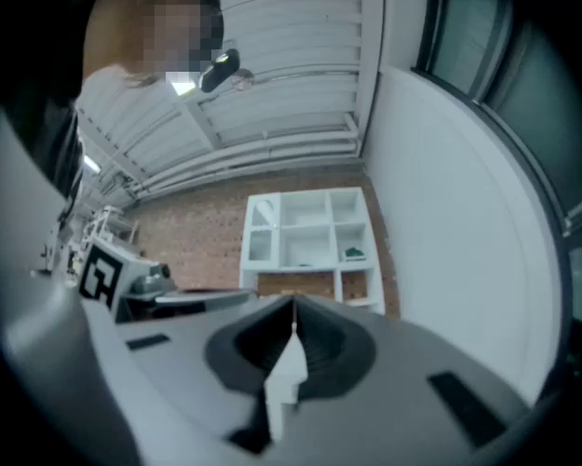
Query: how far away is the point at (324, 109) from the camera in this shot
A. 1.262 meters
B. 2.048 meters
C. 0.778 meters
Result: A. 1.262 meters
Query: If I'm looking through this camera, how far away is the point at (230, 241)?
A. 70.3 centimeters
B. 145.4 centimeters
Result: B. 145.4 centimeters
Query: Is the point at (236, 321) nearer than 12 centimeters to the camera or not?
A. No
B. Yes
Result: B. Yes
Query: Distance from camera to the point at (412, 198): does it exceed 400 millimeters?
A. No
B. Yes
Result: B. Yes
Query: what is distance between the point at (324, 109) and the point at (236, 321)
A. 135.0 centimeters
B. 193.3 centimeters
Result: B. 193.3 centimeters
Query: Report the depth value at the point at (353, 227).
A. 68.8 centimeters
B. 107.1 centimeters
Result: B. 107.1 centimeters
